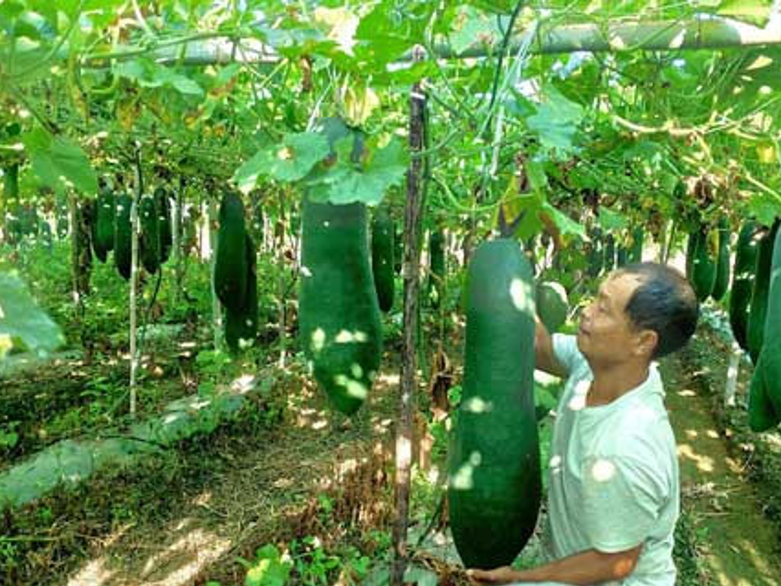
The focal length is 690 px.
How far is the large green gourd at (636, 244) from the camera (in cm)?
758.4
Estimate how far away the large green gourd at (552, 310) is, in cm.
307.9
